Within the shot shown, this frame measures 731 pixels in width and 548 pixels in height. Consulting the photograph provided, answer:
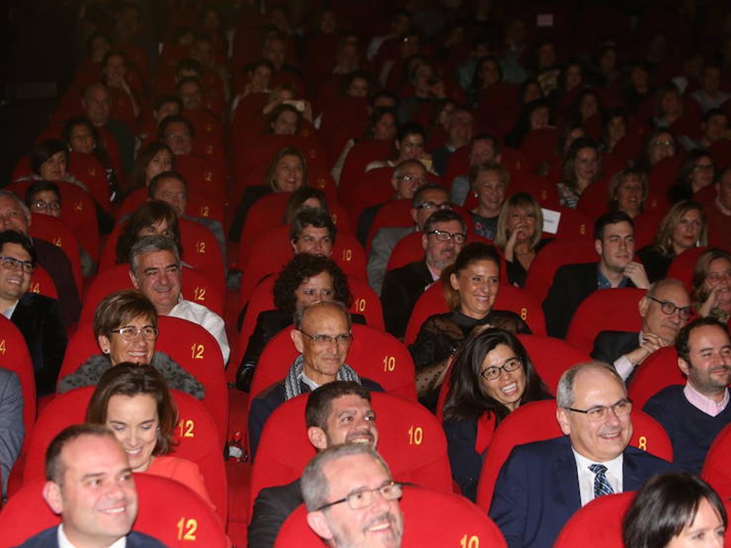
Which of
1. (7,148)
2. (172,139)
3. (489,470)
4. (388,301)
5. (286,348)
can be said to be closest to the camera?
(489,470)

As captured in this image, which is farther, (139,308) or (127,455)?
(139,308)

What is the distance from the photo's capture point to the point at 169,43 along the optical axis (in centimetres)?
1220

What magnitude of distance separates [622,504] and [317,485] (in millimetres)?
827

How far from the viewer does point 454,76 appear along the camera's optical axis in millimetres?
12583

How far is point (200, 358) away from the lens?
4751 millimetres

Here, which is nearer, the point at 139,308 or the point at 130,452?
the point at 130,452

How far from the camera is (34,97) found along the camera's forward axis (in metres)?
12.0

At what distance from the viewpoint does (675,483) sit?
307 cm

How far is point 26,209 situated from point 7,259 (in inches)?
36.5

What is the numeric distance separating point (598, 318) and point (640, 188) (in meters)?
2.24

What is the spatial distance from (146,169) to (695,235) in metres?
3.23

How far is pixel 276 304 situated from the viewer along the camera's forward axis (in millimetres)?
5297

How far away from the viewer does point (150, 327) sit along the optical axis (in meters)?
4.49

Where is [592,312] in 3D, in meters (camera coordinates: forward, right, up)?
(5.55, 1.02, -0.17)

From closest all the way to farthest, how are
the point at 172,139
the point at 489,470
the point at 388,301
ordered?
the point at 489,470
the point at 388,301
the point at 172,139

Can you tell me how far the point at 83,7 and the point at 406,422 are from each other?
955 centimetres

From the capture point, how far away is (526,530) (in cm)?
388

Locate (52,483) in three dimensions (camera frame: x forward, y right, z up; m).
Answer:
(3.12, -0.79, -0.53)

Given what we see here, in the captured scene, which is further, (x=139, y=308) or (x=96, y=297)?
(x=96, y=297)

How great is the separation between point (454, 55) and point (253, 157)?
4.75 metres

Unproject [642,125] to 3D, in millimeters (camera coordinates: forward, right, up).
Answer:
(10587, 2360, 1263)

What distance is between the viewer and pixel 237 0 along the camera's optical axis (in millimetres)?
14072
